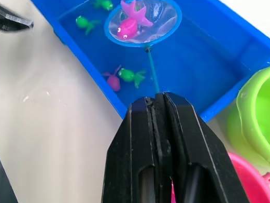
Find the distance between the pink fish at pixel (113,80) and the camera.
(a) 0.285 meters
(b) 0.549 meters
(a)
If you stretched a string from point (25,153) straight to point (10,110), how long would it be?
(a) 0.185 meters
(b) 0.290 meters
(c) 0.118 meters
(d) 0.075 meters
(d)
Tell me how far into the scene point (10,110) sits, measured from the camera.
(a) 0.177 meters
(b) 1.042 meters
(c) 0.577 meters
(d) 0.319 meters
(d)
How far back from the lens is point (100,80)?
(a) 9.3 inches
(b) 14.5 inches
(a)
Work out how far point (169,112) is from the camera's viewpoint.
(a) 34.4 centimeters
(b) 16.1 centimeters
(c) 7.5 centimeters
(c)
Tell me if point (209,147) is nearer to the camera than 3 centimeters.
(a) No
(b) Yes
(a)
